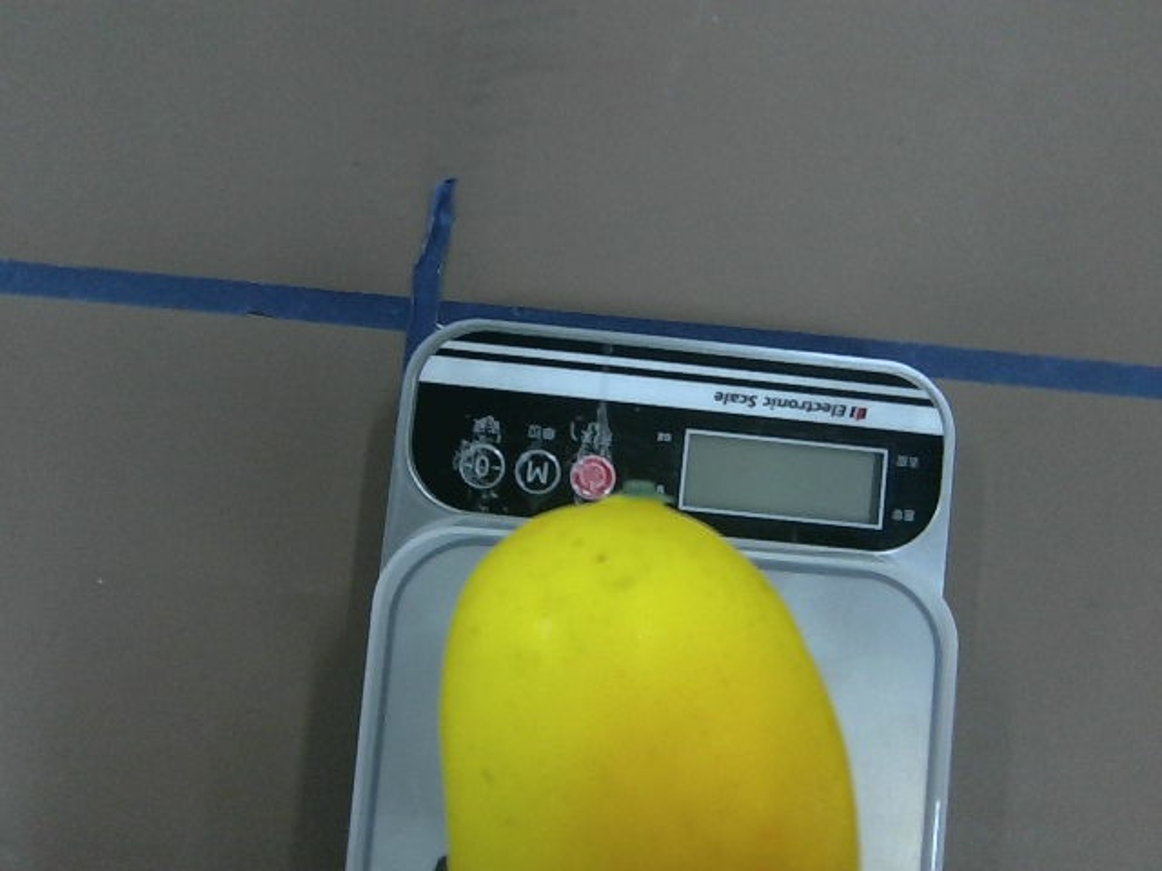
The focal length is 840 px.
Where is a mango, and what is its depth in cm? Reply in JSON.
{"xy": [640, 721], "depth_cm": 11.9}
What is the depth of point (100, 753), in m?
0.233
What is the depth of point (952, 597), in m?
0.241
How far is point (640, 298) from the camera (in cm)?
24.2
